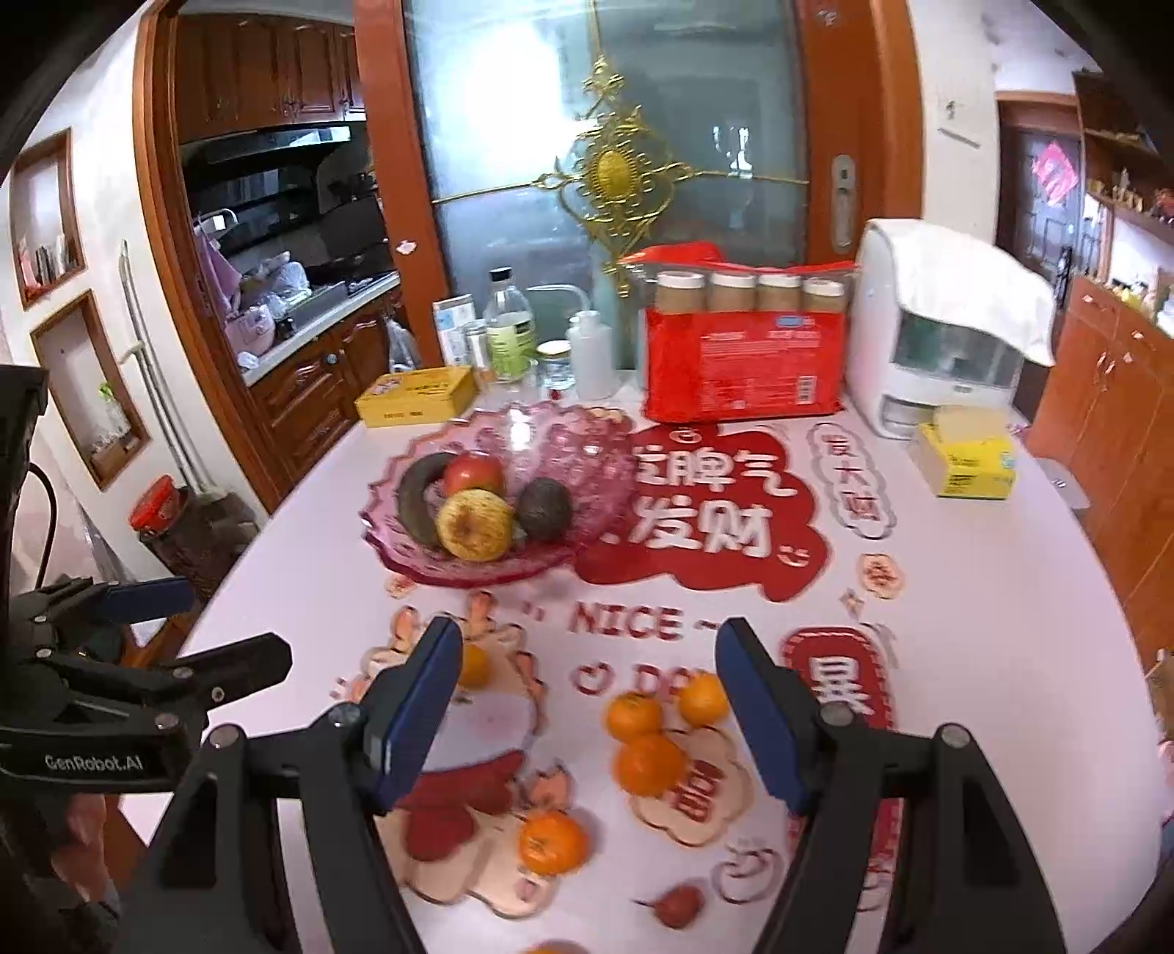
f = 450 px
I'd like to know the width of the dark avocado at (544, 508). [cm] 5.3
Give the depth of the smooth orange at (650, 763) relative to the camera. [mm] 241
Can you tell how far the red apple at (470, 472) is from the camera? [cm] 43.8
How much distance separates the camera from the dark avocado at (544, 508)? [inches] 16.0
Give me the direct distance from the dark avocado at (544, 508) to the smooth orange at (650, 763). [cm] 23.9
